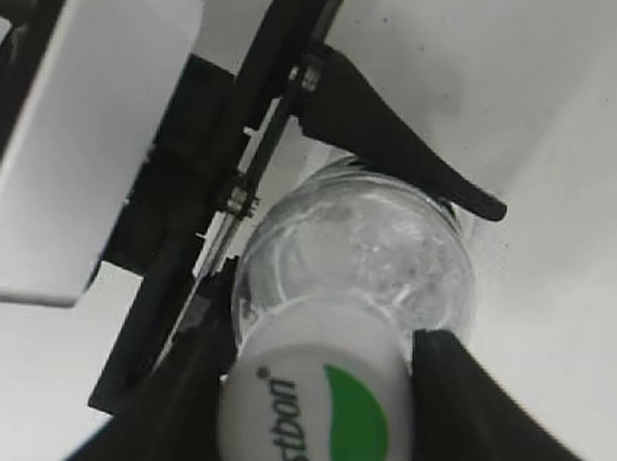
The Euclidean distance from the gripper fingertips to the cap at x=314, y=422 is 0.8 in.
